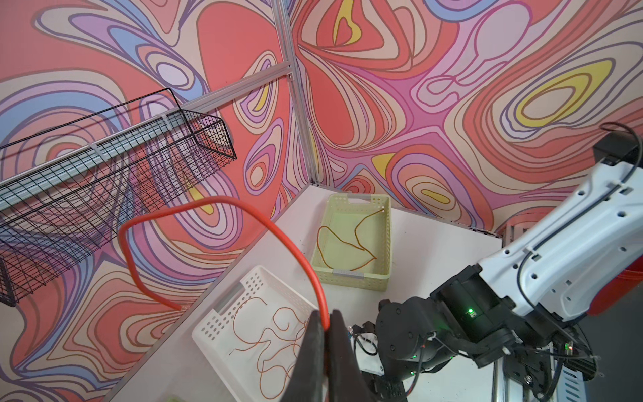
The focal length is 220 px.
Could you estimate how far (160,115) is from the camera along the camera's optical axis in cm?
48.4

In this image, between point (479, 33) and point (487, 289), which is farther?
point (479, 33)

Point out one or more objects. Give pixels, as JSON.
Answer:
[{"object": "red cable", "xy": [223, 200]}]

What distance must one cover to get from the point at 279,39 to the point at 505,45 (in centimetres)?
61.7

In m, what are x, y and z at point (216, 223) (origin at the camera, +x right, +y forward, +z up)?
(-0.337, 0.704, -0.077)

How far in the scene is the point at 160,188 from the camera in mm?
560

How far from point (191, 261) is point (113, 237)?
0.203 m

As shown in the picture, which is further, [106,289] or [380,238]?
[380,238]

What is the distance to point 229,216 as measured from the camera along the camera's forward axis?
73.9 cm

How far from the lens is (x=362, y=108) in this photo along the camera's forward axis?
2.402ft

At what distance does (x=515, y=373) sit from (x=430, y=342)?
354mm

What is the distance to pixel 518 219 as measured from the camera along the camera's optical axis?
0.668 metres

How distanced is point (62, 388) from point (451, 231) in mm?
1026

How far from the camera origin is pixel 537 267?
256 mm

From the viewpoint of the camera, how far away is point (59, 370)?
18.43 inches

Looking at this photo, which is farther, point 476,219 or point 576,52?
point 476,219

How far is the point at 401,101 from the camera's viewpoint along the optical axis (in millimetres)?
653

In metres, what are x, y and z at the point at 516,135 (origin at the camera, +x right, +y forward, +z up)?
(0.474, 0.552, 0.143)
